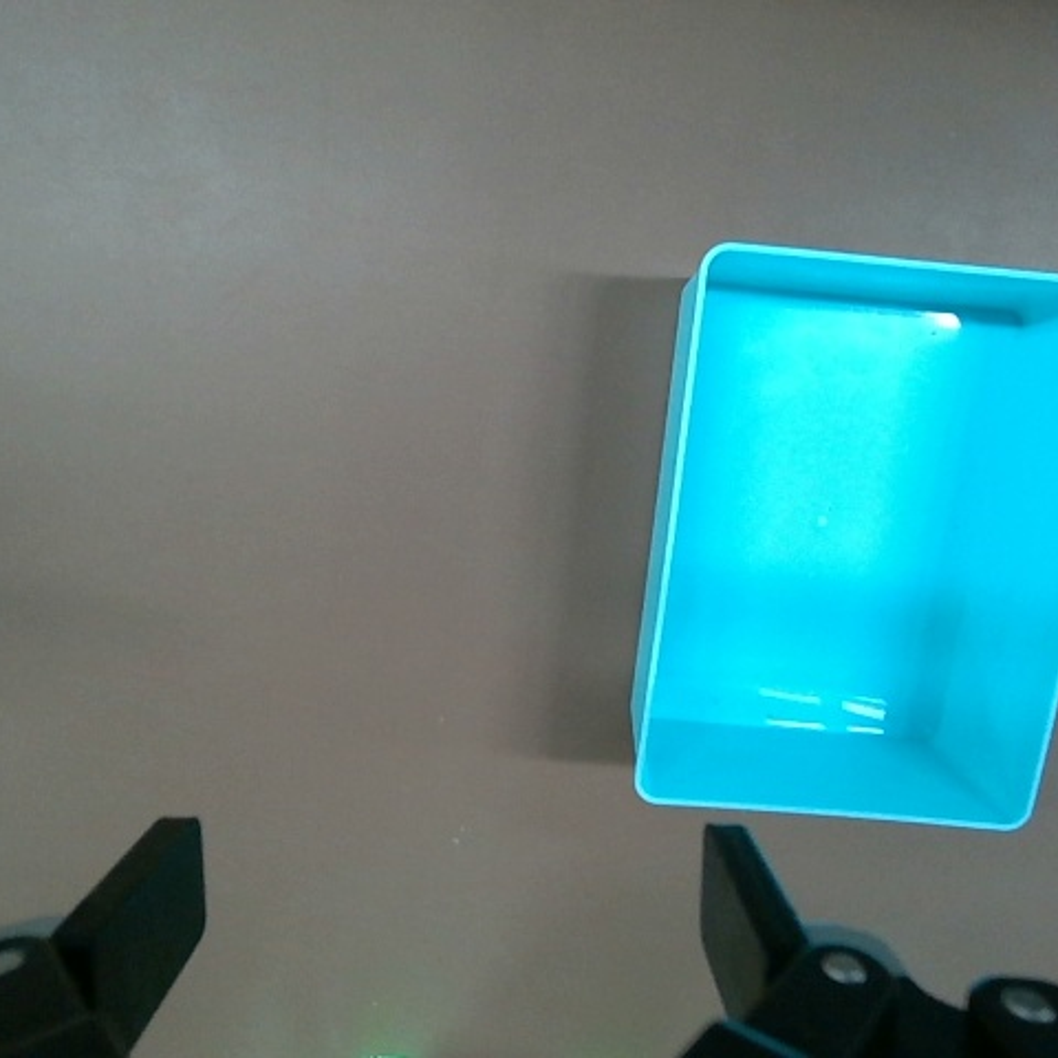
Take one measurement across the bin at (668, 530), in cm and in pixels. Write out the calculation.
Real size ≈ 32.4 cm
Opposite edges: (852, 815), (921, 262)
Apparent size = √((921 − 852)² + (815 − 262)²) = 557 px
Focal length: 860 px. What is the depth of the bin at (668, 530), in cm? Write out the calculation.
Depth = focal length × real size / apparent size = 860 × 32.4 / 557 = 50.0 cm
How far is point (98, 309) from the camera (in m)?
0.54
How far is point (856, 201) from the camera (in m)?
0.53
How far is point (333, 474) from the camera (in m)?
0.57
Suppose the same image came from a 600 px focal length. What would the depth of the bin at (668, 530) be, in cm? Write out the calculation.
Depth = focal length × real size / apparent size = 600 × 32.4 / 557 = 34.9 cm
